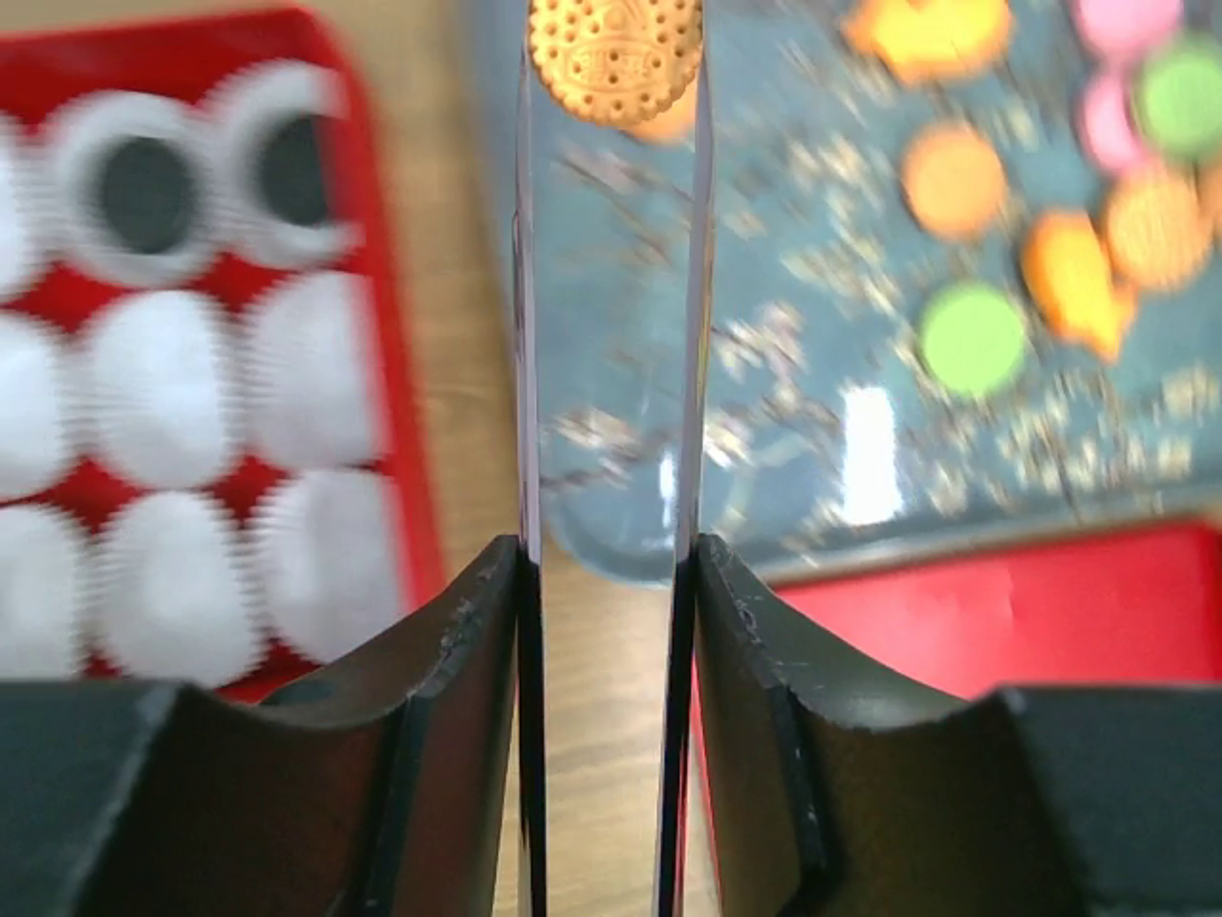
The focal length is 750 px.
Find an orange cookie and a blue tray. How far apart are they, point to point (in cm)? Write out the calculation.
Orange cookie: at (951, 172), depth ≈ 31.1 cm
Blue tray: at (842, 467), depth ≈ 32.3 cm
Offset in the image plane ≈ 13.1 cm
Depth offset = 32.3 - 31.1 = 1.2 cm
Straight-line distance = sqrt(offset in the image plane^2 + depth offset^2) = sqrt(13.1^2 + 1.2^2) = 13.2 cm
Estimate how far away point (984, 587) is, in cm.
33.0
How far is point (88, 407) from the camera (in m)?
0.297
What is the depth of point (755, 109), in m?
0.316
